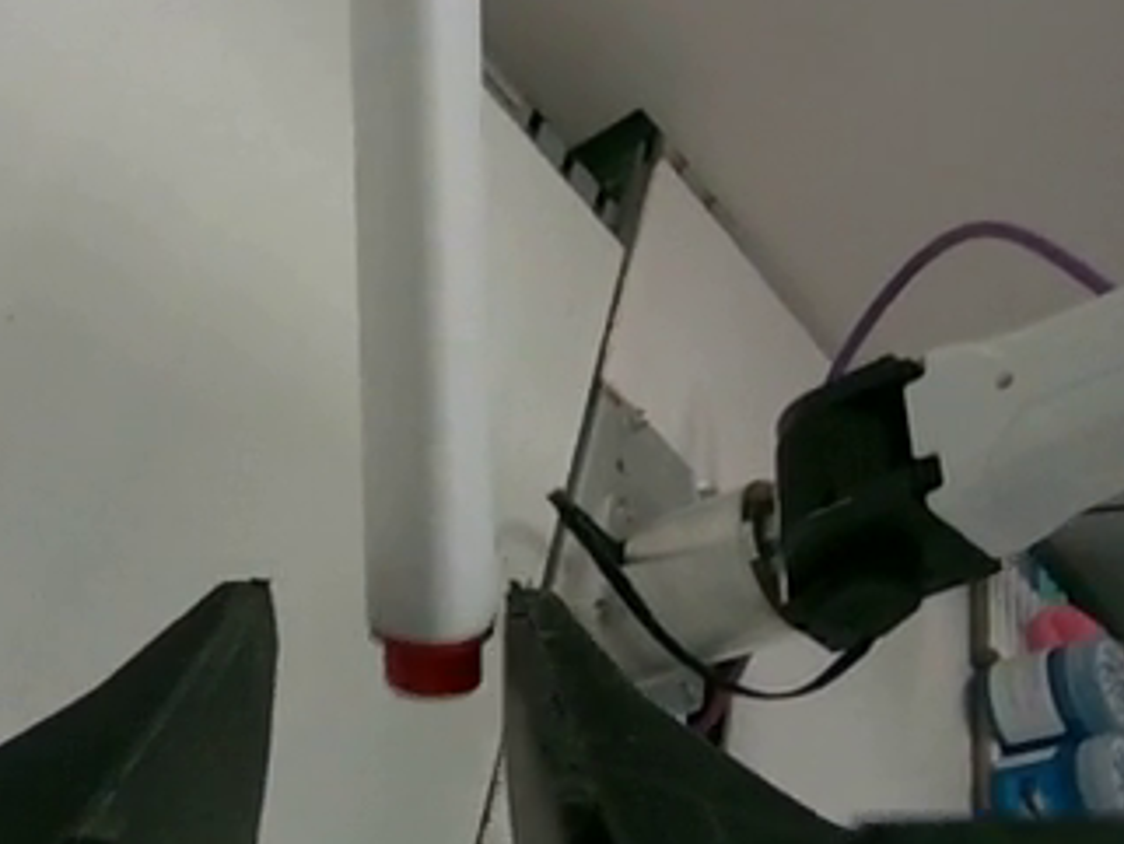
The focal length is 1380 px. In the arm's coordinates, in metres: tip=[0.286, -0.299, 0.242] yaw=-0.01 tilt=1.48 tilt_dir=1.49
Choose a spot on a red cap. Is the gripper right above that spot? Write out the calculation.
Red cap: pixel (418, 670)
Where the gripper would land: (375, 617)
Gap right in the image ≈ -0.003 m
Gap up in the image ≈ -0.011 m
Image right, in the arm's axes = (cos(yaw), sin(yaw)) = (cos(-0.01), sin(-0.01)) = (1.000, -0.010)
Image up, in the arm's axes = (-sin(yaw), cos(yaw)) = (0.010, 1.000)
Move = gap right * image right + gap up * image up = -0.003 * (1.000, -0.010) + (-0.011) * (0.010, 1.000) = (-0.003, -0.011) m
New position = tip + move = (0.286, -0.299) + (-0.003, -0.011) = (0.283, -0.310) m
Length of the move = sqrt((-0.003)^2 + (-0.011)^2) = 0.011 m
Lined up (within 0.02 m)? 0.011 < 0.02, so yes
